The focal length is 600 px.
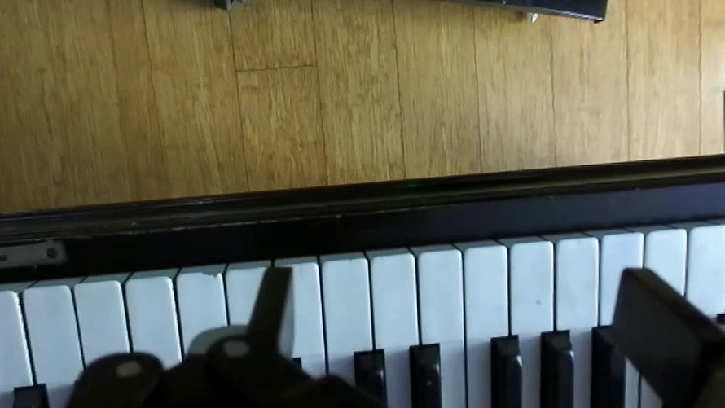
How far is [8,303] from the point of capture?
0.268 metres

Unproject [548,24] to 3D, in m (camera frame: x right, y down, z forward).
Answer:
(0.315, -0.305, 1.040)

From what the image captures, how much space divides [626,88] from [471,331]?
0.911 m

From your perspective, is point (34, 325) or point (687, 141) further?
point (687, 141)

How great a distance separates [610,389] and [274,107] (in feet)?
2.569

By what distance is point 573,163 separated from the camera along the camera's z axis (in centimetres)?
107.3

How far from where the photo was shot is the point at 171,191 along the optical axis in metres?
0.991

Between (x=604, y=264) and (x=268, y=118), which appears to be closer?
(x=604, y=264)

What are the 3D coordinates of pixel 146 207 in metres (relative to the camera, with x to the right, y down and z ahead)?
(-0.119, 0.002, 0.325)

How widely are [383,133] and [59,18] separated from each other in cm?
55.2

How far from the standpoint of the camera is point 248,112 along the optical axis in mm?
990

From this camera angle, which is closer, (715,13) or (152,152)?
(152,152)

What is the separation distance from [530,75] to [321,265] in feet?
2.808

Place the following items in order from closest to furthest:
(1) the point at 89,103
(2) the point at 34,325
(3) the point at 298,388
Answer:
(3) the point at 298,388
(2) the point at 34,325
(1) the point at 89,103

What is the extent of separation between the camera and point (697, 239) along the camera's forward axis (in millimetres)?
309

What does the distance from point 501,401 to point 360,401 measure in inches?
9.09

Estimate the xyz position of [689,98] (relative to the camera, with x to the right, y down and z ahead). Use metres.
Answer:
(0.576, -0.185, 1.089)

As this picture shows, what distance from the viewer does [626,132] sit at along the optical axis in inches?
42.54

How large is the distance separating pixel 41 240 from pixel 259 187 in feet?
2.373

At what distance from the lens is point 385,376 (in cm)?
29.3

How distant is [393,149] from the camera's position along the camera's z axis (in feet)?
3.374

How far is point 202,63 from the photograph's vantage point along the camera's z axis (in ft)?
3.190

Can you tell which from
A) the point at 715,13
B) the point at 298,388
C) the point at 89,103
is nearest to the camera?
the point at 298,388
